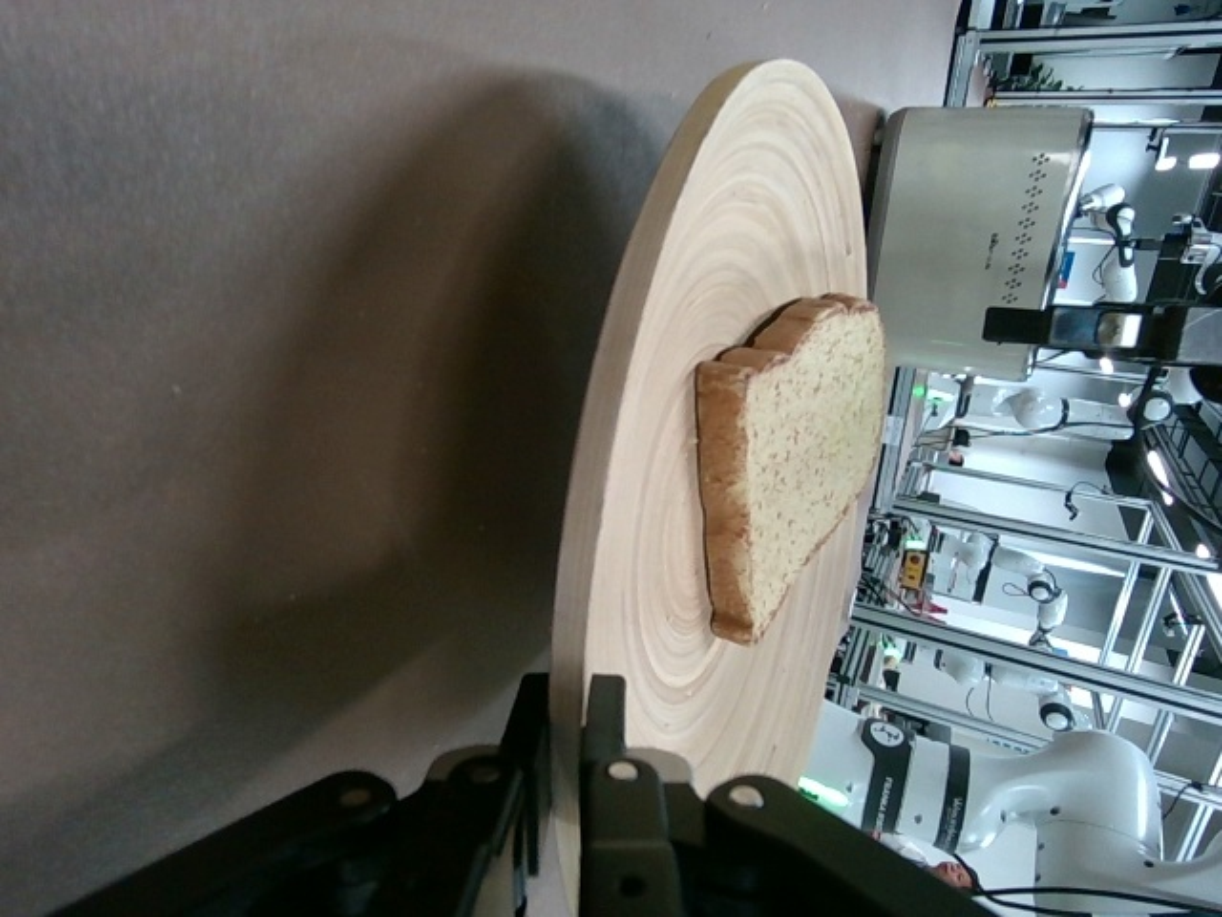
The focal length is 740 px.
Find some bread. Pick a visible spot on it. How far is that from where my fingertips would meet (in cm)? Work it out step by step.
Where the fingertips would meet: pixel (570, 746), depth ≈ 16.4 cm
Bread: pixel (787, 402), depth ≈ 22.8 cm
Forward = object depth − fingertip depth = 22.8 − 16.4 = 6.4 cm
Right of the fingertips ≈ 6.3 cm
Down from the fingertips ≈ -8.2 cm
Distance = √(forward² + right² + down²) = √(6.4² + 6.3² + (-8.2)²) = 12.2 cm
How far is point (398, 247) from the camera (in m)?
0.164
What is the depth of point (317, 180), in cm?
14.2
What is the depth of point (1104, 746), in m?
0.788
